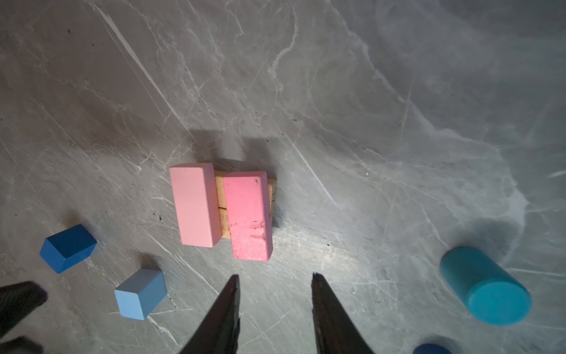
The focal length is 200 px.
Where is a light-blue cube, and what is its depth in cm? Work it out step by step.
Location: (142, 291)
Endpoints: (129, 277), (153, 309)
Size in pixels = √((153 − 129)² + (309 − 277)²) = 40 px
Physical size ≈ 4.0 cm
Distance from the camera = focal length × physical size / size in pixels = 200 × 4.0 / 40 = 20.0 cm
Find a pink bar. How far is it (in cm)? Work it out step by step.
Location: (193, 181)
Endpoints: (190, 163), (203, 246)
Size in pixels = √((203 − 190)² + (246 − 163)²) = 84 px
Physical size ≈ 6.1 cm
Distance from the camera = focal length × physical size / size in pixels = 200 × 6.1 / 84 = 14.5 cm
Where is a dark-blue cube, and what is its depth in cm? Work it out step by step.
Location: (67, 247)
Endpoints: (59, 232), (76, 263)
Size in pixels = √((76 − 59)² + (263 − 232)²) = 35 px
Physical size ≈ 3.6 cm
Distance from the camera = focal length × physical size / size in pixels = 200 × 3.6 / 35 = 20.6 cm
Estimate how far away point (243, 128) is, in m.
0.158
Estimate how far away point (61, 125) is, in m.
0.206
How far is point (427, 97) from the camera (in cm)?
12.4
